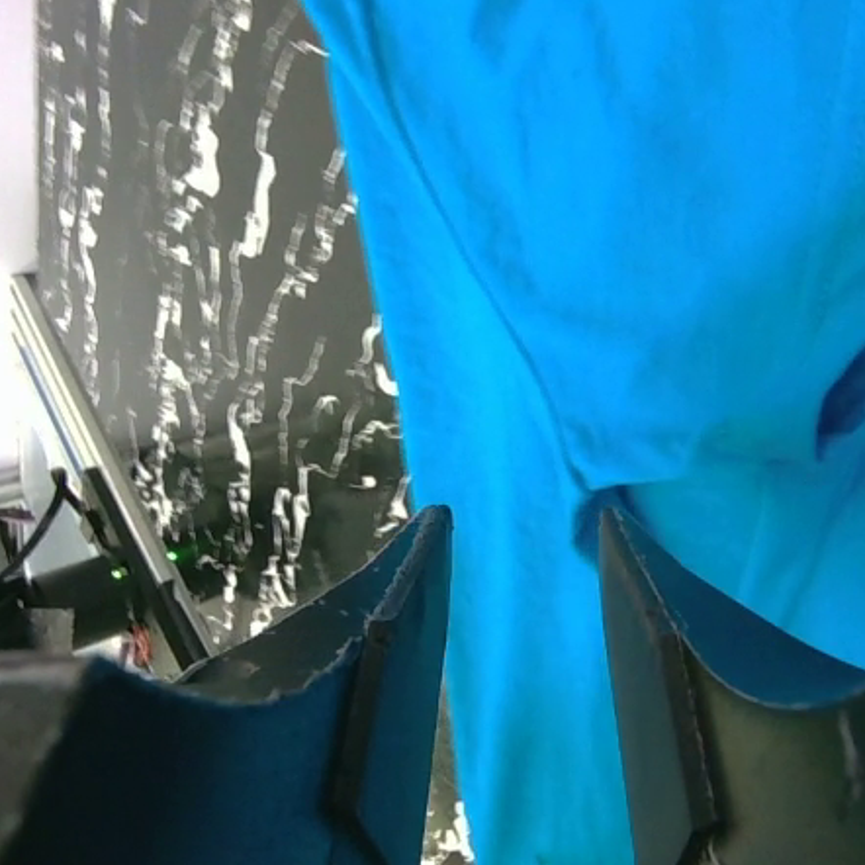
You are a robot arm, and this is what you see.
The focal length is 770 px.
The blue cloth at pixel 756,231 lies to the gripper's right.
Along the gripper's pointing direction, the blue cloth at pixel 756,231 lies ahead of the fingertips by 57 mm.
